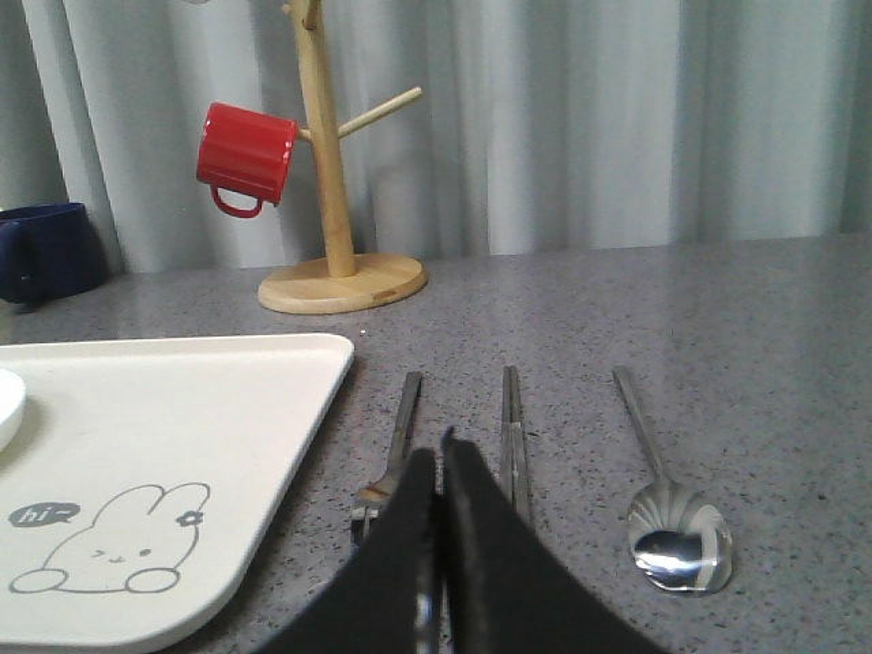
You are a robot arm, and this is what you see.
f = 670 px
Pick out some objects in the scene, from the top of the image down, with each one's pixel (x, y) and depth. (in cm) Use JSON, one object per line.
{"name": "red mug", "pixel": [241, 150], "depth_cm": 51.6}
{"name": "dark blue mug", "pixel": [48, 251], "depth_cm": 62.0}
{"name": "wooden mug rack", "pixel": [345, 279], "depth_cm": 58.5}
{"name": "white tray", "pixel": [142, 481], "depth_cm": 32.5}
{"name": "silver spoon", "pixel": [681, 542], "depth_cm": 25.1}

